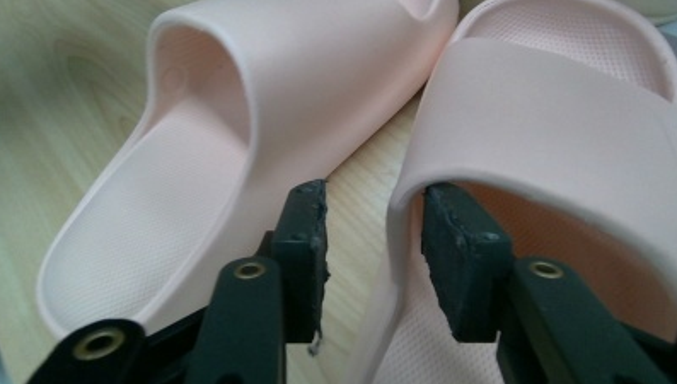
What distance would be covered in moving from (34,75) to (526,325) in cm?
36.0

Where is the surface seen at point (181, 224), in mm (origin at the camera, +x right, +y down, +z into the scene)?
(-72, 15, 172)

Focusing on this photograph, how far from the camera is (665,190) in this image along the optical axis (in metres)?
0.09

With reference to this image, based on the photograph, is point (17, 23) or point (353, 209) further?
point (17, 23)

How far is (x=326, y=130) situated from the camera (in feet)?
0.56

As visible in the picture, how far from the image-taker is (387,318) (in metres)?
0.14

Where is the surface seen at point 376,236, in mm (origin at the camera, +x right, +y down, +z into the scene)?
(18, 21, 174)

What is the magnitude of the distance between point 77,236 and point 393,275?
0.481ft

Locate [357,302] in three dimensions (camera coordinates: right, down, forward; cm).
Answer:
(0.8, 4.9, 16.5)

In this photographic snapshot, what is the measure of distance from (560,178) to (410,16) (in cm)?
11.8

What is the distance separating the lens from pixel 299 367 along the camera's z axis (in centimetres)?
16.1

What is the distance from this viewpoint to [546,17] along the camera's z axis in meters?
0.16

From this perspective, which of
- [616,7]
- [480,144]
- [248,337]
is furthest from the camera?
[616,7]

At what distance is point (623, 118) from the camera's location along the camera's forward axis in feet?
0.33

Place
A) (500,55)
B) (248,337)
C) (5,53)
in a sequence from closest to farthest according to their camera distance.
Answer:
1. (248,337)
2. (500,55)
3. (5,53)

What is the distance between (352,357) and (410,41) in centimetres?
14.5

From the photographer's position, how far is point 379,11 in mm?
160

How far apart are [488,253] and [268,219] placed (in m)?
0.12

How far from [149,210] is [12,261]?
11.6cm

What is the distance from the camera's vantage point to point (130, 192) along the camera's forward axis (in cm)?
18.0

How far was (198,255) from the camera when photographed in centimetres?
16.2

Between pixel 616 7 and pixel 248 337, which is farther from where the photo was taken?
pixel 616 7

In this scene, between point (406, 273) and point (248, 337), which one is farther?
point (406, 273)
